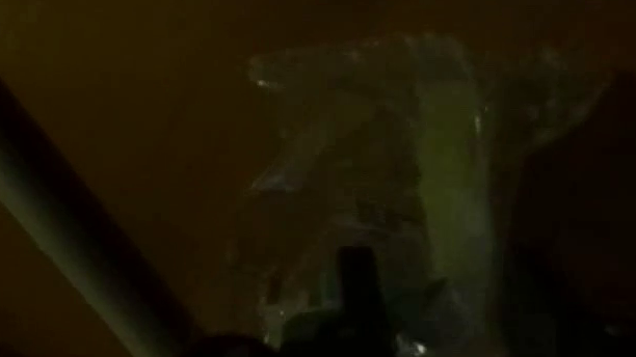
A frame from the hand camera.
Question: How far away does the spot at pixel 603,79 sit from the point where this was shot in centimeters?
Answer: 20.8 cm

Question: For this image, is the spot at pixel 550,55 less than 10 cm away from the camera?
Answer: no

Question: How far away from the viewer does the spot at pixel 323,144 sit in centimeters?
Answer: 20.3 cm

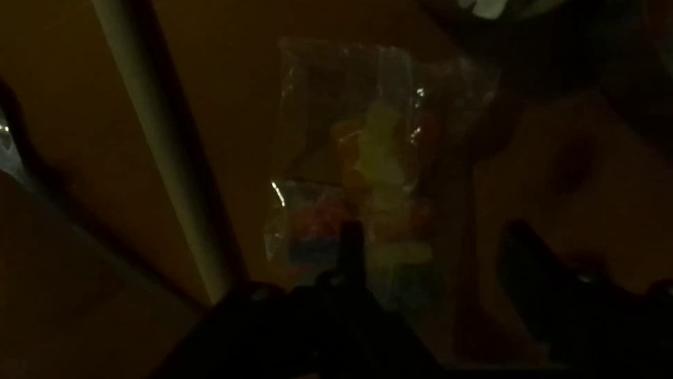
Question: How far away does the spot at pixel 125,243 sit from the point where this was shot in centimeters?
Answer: 21.5 cm

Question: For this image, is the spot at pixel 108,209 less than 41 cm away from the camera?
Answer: yes

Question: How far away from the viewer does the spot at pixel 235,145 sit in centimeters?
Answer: 21.0 cm

